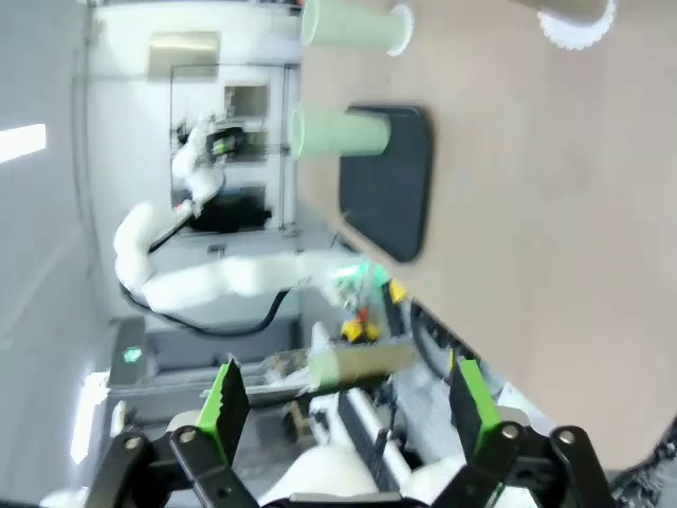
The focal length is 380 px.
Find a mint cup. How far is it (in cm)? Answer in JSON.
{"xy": [321, 132], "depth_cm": 58.6}
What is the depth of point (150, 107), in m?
3.63
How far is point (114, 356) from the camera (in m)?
4.29
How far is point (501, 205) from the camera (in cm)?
41.7
